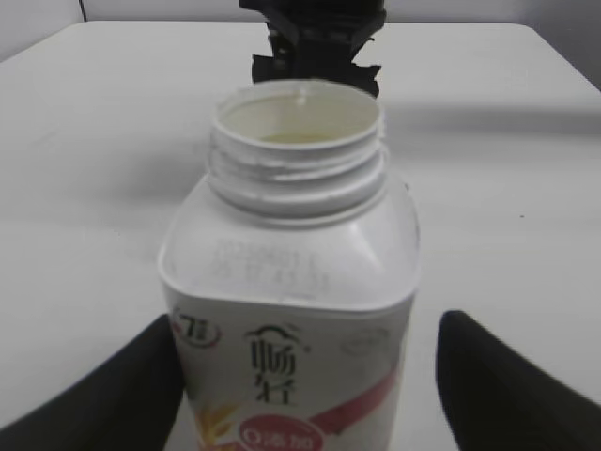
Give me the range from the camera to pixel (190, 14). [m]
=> roughly 0.629 m
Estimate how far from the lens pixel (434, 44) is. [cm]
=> roughly 51.6 cm
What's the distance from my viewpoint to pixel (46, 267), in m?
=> roughly 0.233 m
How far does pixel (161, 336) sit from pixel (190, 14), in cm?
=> roughly 61.3 cm
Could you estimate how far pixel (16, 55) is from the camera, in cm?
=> roughly 52.2 cm
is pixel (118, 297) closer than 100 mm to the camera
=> no
